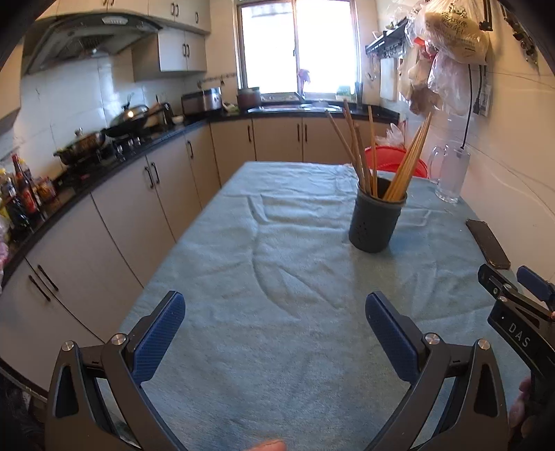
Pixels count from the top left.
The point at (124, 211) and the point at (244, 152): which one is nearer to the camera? The point at (124, 211), it seems.
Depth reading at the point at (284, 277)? Maybe 29.3 cm.
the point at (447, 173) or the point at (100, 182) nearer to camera The point at (447, 173) is closer to the camera.
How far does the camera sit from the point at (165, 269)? Somewhere near 30.6 cm.
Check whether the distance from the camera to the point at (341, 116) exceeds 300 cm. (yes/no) No
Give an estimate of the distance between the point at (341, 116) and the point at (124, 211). Looks like 143.0 cm.
